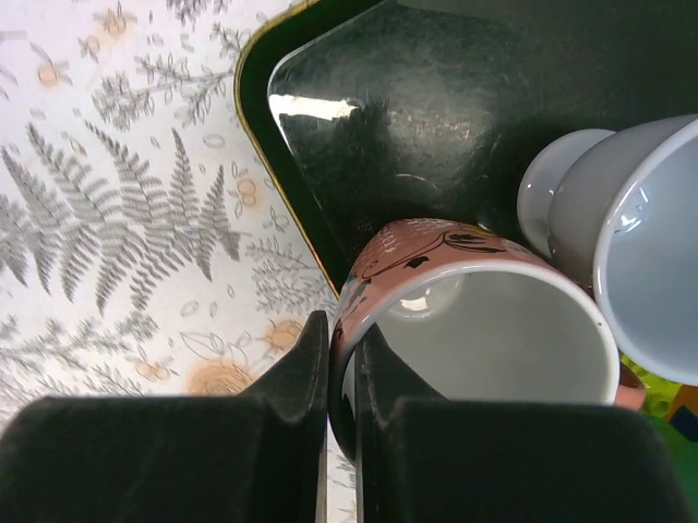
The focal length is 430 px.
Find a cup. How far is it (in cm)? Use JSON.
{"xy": [491, 326], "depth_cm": 18.3}
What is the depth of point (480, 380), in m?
0.170
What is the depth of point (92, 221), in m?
0.222
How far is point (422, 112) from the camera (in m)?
0.201
